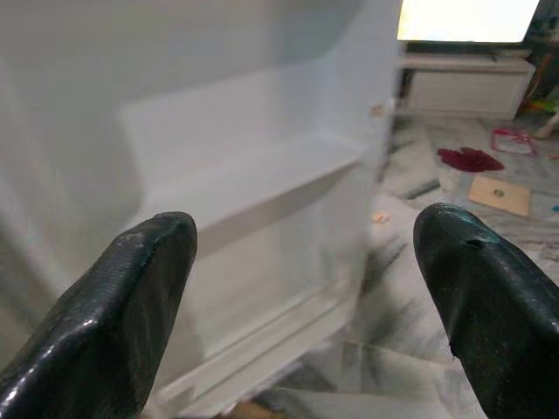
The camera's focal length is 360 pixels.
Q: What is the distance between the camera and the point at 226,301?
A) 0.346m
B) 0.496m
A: B) 0.496m
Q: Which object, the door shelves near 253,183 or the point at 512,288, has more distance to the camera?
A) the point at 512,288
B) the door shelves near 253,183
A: B) the door shelves near 253,183
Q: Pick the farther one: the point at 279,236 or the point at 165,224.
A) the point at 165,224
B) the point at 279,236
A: B) the point at 279,236
